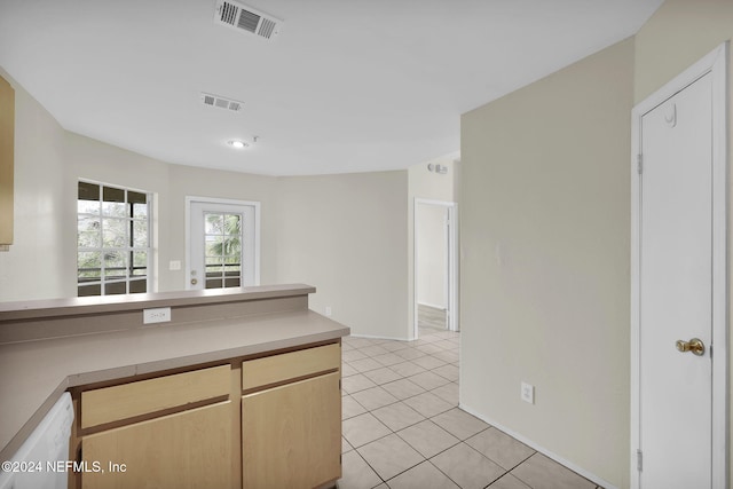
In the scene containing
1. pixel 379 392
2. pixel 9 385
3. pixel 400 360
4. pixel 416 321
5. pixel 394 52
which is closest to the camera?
pixel 9 385

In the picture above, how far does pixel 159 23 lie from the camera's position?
1451 mm

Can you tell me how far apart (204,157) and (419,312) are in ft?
14.4

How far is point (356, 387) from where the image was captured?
9.61 feet

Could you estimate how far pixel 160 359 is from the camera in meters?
1.22

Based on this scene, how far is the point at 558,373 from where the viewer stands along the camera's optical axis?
1.89 meters

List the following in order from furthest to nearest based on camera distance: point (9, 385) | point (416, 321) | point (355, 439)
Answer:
1. point (416, 321)
2. point (355, 439)
3. point (9, 385)

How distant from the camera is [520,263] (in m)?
2.11

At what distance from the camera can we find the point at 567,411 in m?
1.85

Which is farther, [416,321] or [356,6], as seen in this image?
[416,321]

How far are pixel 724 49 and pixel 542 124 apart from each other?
93 centimetres

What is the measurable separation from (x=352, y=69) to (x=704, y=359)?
2.07 metres

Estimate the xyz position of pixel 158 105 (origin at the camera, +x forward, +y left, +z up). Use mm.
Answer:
(2330, 1518, 1012)

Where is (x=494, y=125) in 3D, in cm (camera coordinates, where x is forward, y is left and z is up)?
(229, -92, 86)

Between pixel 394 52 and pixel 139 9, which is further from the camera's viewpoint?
pixel 394 52

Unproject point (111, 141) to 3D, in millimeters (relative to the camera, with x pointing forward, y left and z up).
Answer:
(3135, 2503, 1013)

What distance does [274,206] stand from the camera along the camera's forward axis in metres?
4.78

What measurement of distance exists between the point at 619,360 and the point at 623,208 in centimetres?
77

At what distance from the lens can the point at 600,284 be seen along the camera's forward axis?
170 cm

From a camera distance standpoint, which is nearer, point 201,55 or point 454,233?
point 201,55

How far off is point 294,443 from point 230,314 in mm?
776

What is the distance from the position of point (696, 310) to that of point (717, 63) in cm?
87

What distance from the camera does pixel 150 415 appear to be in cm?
122
